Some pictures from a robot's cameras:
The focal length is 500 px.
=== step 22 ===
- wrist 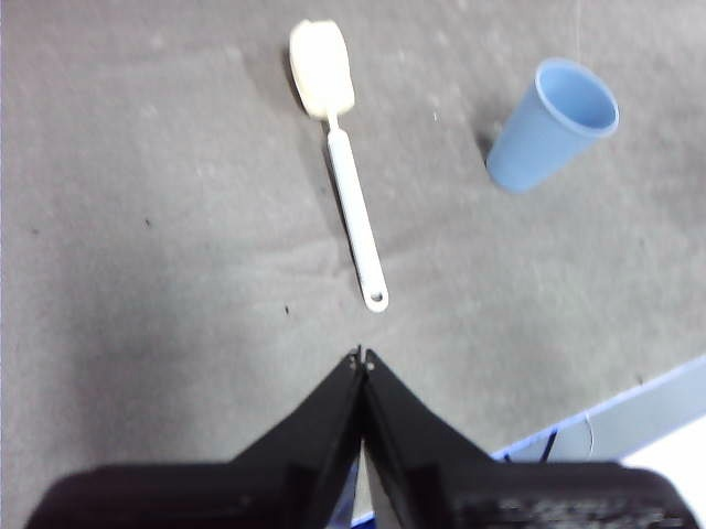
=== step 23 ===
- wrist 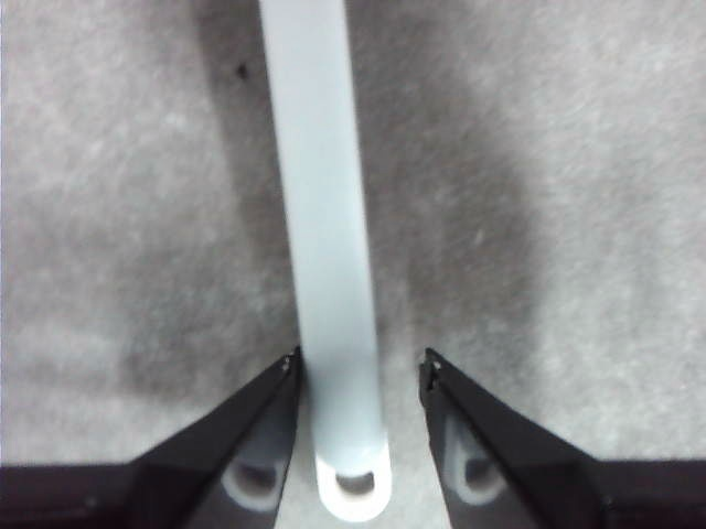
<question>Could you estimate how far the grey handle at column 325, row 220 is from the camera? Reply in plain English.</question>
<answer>Measured from the camera, the grey handle at column 325, row 220 is 116 millimetres away.</answer>
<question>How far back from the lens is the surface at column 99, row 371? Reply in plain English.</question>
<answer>The surface at column 99, row 371 sits 129 millimetres from the camera.</answer>
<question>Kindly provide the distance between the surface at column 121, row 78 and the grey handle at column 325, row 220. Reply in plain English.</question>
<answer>The real-world distance between the surface at column 121, row 78 and the grey handle at column 325, row 220 is approximately 67 millimetres.</answer>
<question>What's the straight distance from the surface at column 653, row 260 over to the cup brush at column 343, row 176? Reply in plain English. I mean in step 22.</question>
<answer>The Euclidean distance from the surface at column 653, row 260 to the cup brush at column 343, row 176 measures 338 millimetres.</answer>
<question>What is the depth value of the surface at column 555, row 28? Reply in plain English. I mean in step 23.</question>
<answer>Relative to the camera, the surface at column 555, row 28 sits at a depth of 140 millimetres.</answer>
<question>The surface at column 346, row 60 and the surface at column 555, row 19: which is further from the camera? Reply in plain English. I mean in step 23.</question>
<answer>Of the surface at column 346, row 60 and the surface at column 555, row 19, the one sitting further away is the surface at column 555, row 19.</answer>
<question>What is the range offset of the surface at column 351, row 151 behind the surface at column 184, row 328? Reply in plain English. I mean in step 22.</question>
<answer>The surface at column 351, row 151 is more remote from the camera than the surface at column 184, row 328 by 124 millimetres.</answer>
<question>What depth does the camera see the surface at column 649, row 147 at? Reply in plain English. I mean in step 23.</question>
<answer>Measured from the camera, the surface at column 649, row 147 is 142 millimetres away.</answer>
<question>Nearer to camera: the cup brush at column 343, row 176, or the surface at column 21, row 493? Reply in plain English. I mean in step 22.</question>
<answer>Comparing the cup brush at column 343, row 176 and the surface at column 21, row 493, the smaller distance from the camera belongs to the surface at column 21, row 493.</answer>
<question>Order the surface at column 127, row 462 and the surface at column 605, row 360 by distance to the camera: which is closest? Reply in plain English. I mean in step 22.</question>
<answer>Between the surface at column 605, row 360 and the surface at column 127, row 462, the nearer to the camera turns out to be the surface at column 127, row 462.</answer>
